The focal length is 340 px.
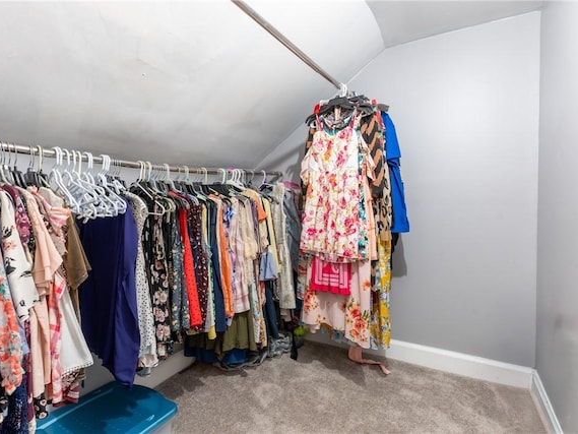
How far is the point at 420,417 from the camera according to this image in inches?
67.0

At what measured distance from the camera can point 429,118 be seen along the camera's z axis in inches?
83.4

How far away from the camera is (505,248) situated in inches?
77.6

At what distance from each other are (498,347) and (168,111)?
227 centimetres

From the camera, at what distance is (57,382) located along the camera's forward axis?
3.39 ft

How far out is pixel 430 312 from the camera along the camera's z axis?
2198mm

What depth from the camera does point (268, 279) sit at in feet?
6.48

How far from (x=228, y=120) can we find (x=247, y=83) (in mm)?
264

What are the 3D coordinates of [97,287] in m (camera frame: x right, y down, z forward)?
(-0.78, 0.29, 1.36)

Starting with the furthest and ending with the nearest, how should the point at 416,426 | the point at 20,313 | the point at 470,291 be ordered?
the point at 470,291 → the point at 416,426 → the point at 20,313

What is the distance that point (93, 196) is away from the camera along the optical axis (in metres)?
1.25

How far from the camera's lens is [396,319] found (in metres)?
2.31

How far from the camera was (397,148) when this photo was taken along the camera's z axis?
6.04 feet

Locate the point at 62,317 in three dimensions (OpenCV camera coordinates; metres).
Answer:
(-0.73, 0.32, 1.07)

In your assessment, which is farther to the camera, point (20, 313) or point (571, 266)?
point (571, 266)

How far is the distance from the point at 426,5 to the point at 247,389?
2.35m

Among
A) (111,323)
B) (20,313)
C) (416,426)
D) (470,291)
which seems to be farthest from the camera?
(470,291)

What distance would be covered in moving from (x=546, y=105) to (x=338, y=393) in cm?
190

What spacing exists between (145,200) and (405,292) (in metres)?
1.73

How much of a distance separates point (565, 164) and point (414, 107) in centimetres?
93

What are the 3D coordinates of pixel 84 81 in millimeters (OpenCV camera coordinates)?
(-763, -505, 1249)

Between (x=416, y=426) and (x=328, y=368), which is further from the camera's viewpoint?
(x=328, y=368)

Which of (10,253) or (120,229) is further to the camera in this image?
(120,229)
